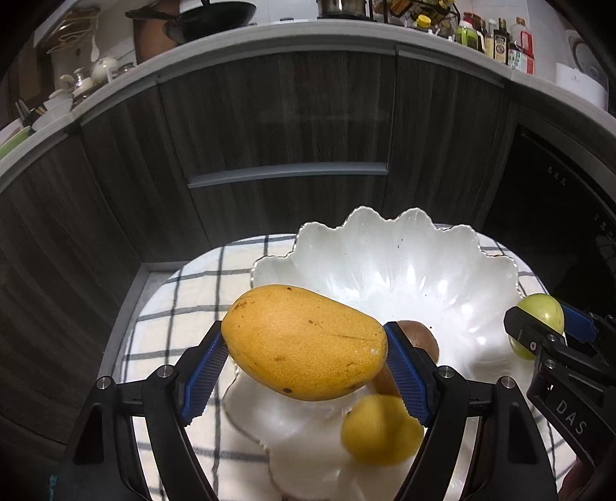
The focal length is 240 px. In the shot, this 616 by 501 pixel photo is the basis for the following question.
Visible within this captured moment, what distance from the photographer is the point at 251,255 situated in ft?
1.02

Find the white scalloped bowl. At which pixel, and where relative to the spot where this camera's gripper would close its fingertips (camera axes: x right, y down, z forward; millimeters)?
(404, 247), offset (114, -52, 124)

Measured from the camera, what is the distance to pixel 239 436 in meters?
0.16

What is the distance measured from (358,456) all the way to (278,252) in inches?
9.93

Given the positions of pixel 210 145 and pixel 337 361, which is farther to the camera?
pixel 210 145

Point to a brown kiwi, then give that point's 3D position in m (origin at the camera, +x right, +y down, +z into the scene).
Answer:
(421, 338), at (0.088, 0.058, 0.157)

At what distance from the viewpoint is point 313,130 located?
531 mm

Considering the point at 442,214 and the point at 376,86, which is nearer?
the point at 376,86

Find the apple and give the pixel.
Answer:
[546,309]

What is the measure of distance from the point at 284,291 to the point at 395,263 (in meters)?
0.19

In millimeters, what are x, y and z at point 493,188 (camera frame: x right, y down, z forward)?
(633, -246, 580)

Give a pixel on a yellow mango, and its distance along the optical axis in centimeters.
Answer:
[304, 341], 8.7 centimeters

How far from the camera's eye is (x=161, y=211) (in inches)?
27.28

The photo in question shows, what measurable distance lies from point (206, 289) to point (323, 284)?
0.14 meters

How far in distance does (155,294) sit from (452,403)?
33.0cm

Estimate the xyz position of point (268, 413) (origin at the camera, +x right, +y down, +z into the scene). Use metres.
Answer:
(-0.027, 0.109, 0.145)

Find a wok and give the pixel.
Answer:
(215,19)

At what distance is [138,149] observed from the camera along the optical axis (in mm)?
516

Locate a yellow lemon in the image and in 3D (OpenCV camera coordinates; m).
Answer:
(379, 429), at (0.046, 0.104, 0.115)

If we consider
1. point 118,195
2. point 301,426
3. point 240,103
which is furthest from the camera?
point 118,195

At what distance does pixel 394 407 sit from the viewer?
4.95 inches

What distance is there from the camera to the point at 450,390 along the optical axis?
2.37 inches

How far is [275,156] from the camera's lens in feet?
1.92
